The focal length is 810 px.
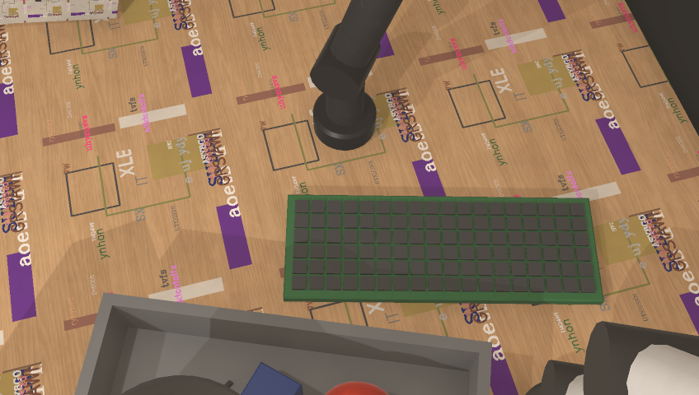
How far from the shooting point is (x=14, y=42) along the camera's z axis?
42.00 inches

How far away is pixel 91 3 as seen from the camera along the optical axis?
3.396 feet

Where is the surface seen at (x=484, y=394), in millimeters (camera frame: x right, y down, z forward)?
(132, 193, 791)

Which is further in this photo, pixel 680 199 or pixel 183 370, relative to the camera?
pixel 680 199

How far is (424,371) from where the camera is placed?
873mm

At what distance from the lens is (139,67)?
1051 millimetres

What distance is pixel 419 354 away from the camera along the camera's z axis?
840mm

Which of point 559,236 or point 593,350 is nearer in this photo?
point 593,350

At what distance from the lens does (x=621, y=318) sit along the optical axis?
2.975 feet

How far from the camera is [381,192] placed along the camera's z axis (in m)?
0.974

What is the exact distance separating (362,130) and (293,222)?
14.0 cm

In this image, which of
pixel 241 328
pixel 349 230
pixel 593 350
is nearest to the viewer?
pixel 593 350

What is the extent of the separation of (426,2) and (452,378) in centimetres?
52.1

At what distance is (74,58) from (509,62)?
22.41 inches

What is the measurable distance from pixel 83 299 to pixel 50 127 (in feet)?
0.784

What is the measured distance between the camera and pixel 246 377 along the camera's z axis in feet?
2.844

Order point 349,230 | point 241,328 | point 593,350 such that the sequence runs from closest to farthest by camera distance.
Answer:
1. point 593,350
2. point 241,328
3. point 349,230

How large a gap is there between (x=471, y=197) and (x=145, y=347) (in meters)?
0.409

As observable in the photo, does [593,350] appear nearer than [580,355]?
Yes

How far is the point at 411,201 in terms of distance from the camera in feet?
3.130

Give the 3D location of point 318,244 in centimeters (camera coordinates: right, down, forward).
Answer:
(-3.5, 5.4, 92.3)

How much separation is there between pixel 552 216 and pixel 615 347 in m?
0.442

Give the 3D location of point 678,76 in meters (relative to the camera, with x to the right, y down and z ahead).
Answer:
(0.420, -0.154, 1.031)
